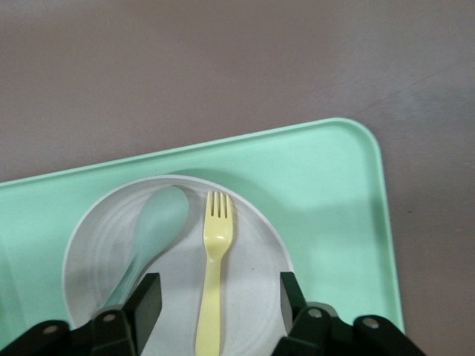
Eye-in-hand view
Can you tell me if the off-white plate @ [256, 285] is right or left of the grey-green spoon @ [152, 230] in this shot?
right
Tell me if the light-green tray @ [326, 193] is on the left or right side of the fingertips as seen in the image.
right
In the frame, is the light-green tray @ [326, 193] to the right or to the left of the pale-yellow fork @ [216, 259]?
right
